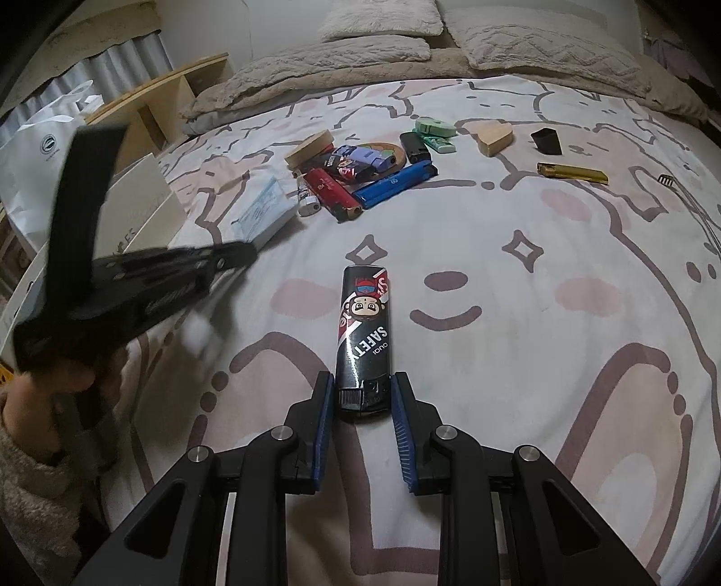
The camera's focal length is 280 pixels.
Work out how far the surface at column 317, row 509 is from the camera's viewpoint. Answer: 92 mm.
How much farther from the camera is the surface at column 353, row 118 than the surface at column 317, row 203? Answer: 157 mm.
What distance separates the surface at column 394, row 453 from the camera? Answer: 101 mm.
